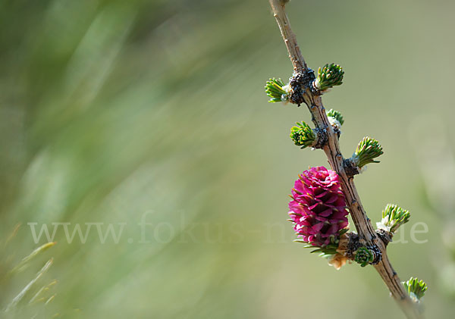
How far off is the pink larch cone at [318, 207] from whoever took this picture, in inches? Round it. Depth: 5in.
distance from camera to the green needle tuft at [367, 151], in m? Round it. Maybe 0.13m.
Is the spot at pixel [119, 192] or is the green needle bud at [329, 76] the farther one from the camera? The spot at pixel [119, 192] is further away.
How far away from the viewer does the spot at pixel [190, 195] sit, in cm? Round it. I'd say 17cm.
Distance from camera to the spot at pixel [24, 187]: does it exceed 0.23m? no
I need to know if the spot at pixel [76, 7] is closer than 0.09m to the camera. no
